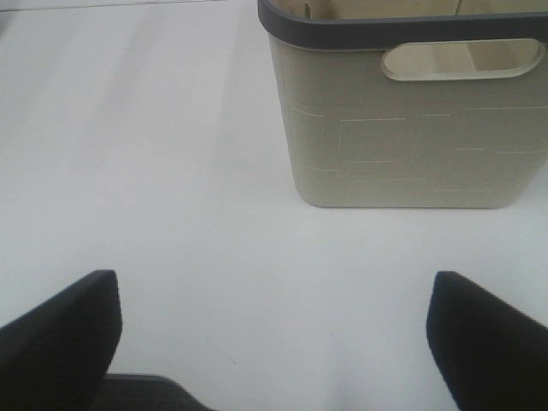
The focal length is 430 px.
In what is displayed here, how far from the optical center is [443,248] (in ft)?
1.065

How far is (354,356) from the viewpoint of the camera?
0.284 m

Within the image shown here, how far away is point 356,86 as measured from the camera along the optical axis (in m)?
0.227

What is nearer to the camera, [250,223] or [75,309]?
[75,309]

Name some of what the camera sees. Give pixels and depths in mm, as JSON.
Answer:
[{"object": "beige basket", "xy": [395, 145], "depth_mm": 271}]

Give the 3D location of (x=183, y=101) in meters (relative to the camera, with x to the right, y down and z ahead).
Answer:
(-0.096, -0.094, 0.453)

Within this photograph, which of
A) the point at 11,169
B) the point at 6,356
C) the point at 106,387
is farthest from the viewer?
the point at 11,169

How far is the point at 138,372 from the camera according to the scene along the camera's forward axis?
11.46 inches

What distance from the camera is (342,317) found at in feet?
0.986

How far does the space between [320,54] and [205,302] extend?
19.7cm

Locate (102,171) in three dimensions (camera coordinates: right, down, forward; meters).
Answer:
(-0.161, -0.018, 0.402)

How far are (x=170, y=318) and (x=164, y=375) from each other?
0.038m

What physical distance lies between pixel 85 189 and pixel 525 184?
0.357m

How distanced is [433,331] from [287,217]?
24.0 centimetres

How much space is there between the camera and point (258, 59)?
486 mm

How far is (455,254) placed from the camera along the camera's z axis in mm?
321

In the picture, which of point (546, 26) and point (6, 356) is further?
point (546, 26)

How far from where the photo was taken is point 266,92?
452 millimetres
